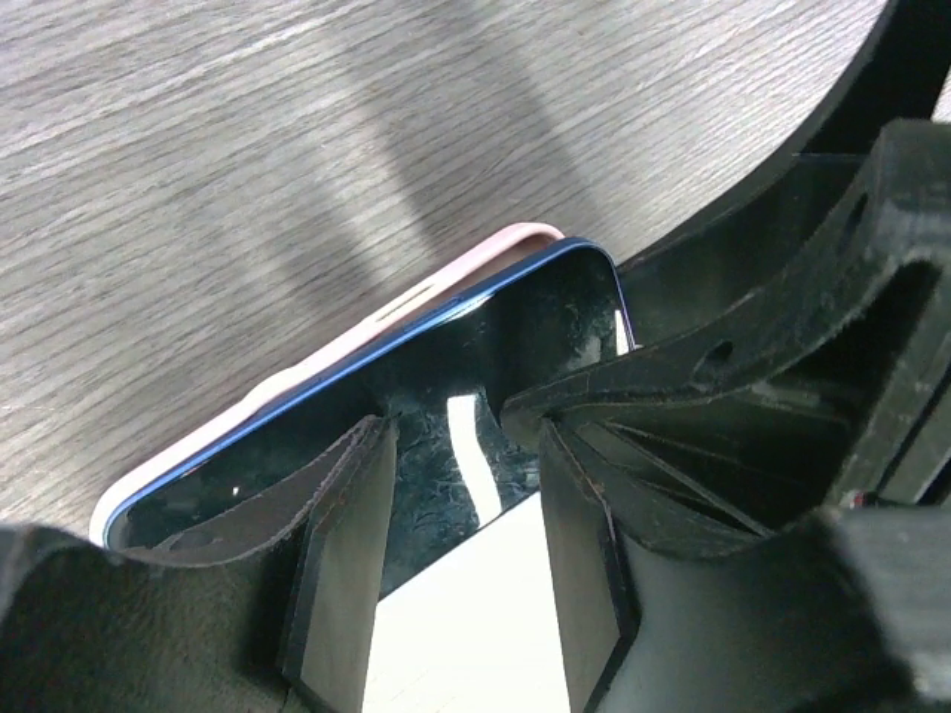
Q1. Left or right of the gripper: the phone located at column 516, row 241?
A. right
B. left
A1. A

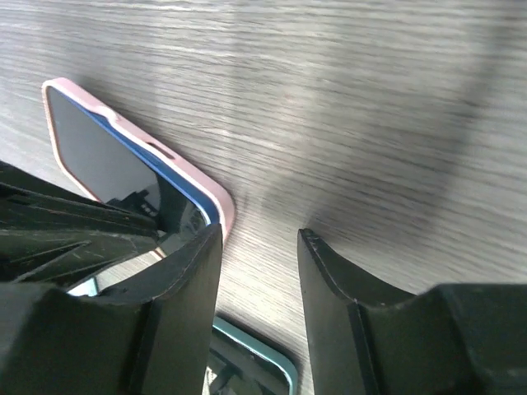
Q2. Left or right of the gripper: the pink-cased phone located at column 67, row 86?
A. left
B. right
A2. A

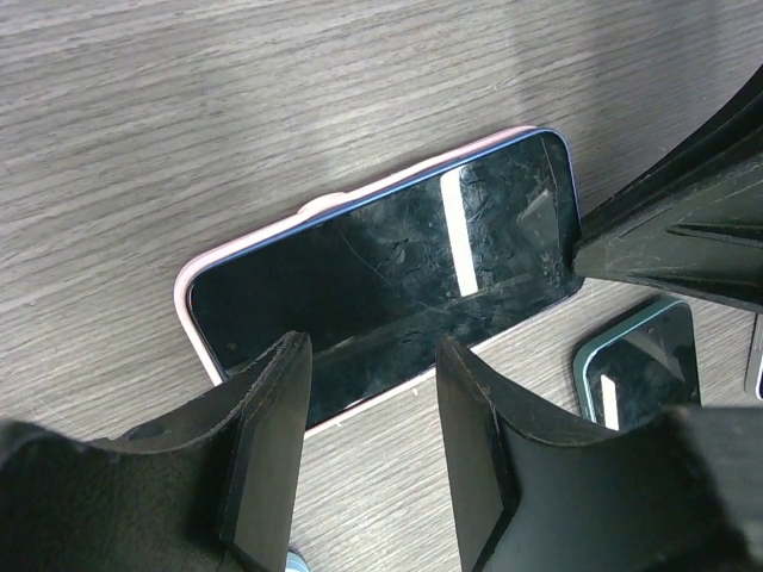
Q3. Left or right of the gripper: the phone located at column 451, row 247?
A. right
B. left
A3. A

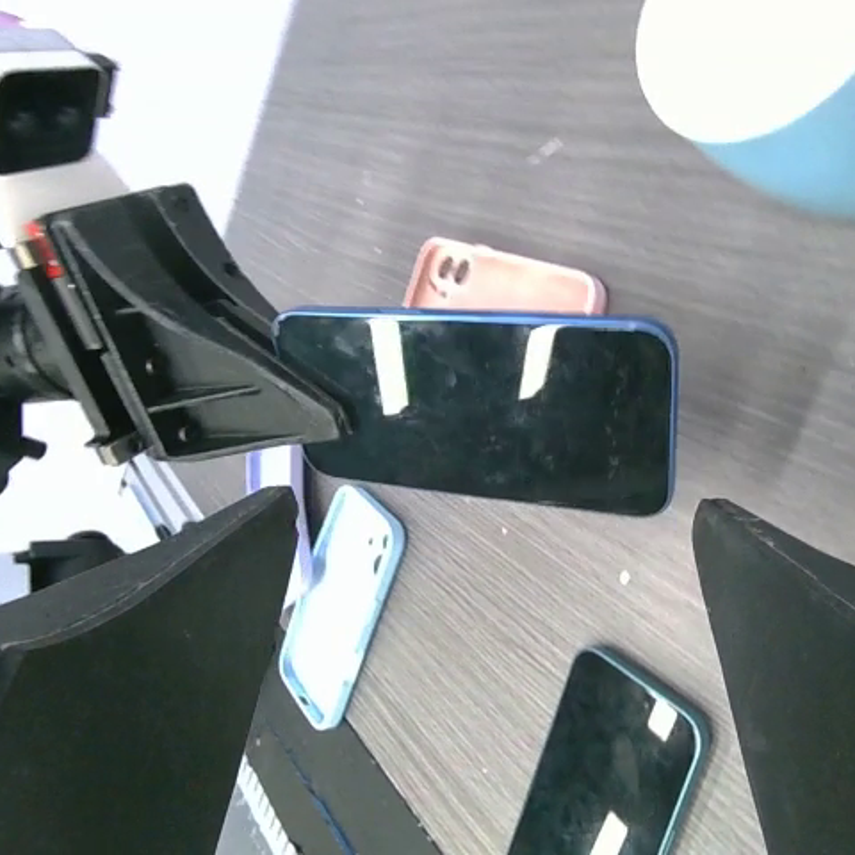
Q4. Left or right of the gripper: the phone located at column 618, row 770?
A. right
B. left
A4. A

